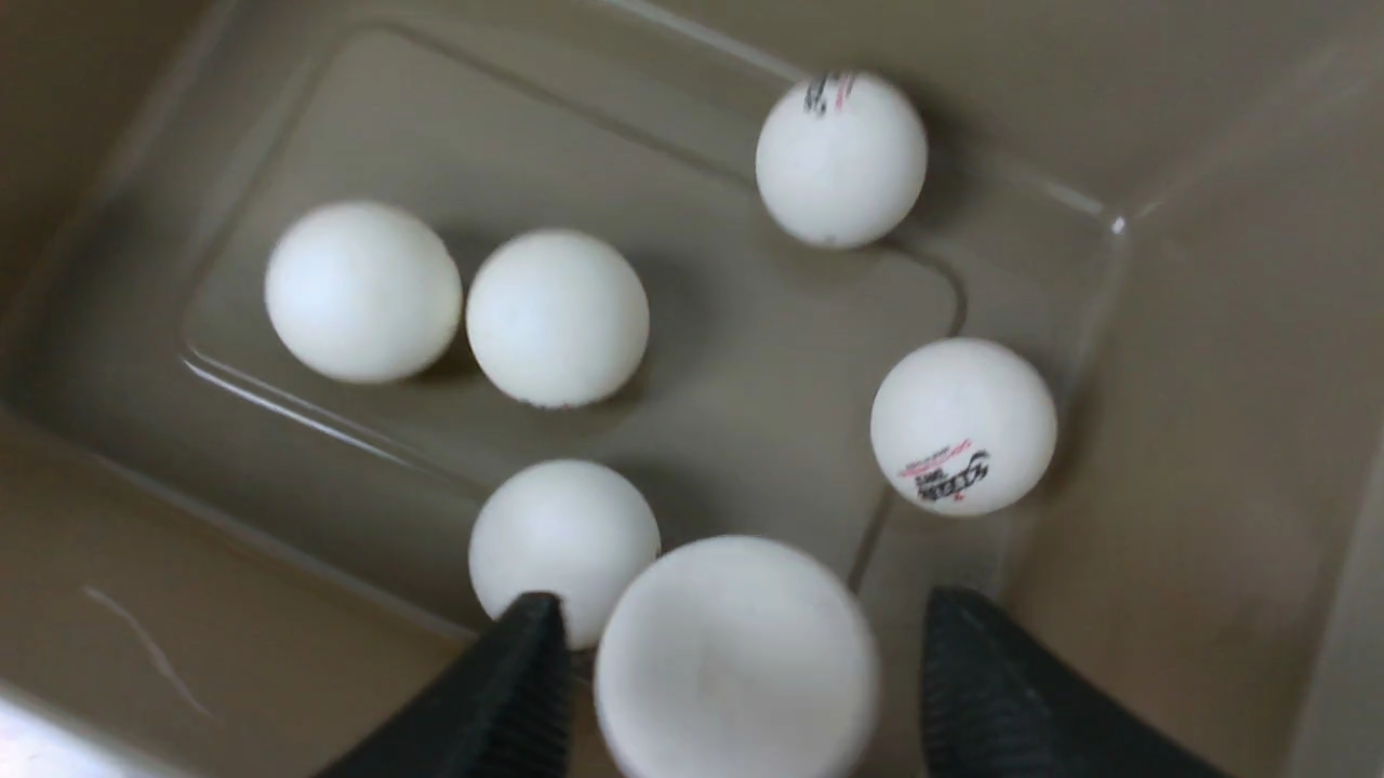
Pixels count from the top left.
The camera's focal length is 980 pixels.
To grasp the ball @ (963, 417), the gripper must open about 3.9 cm.
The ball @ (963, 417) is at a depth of 20.4 cm.
